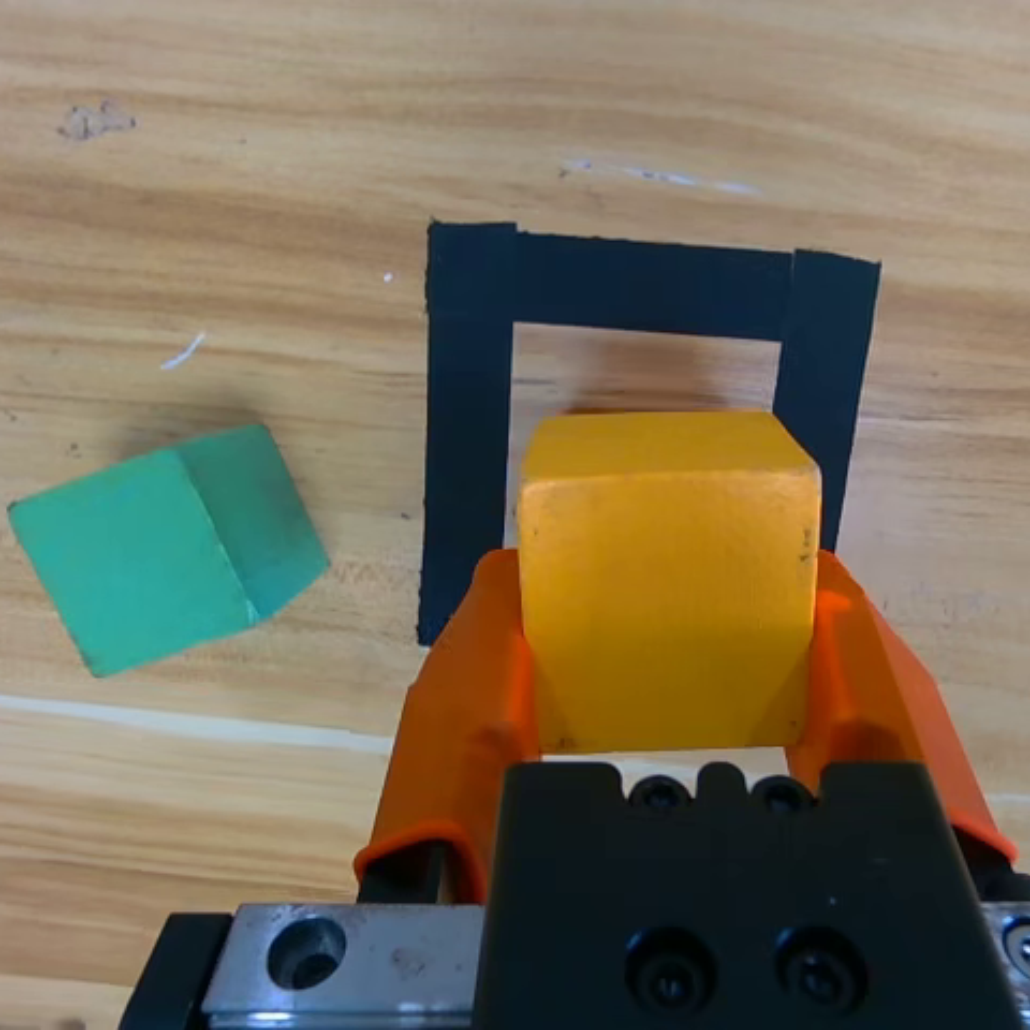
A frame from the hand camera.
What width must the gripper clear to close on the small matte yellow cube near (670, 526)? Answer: 38 millimetres.
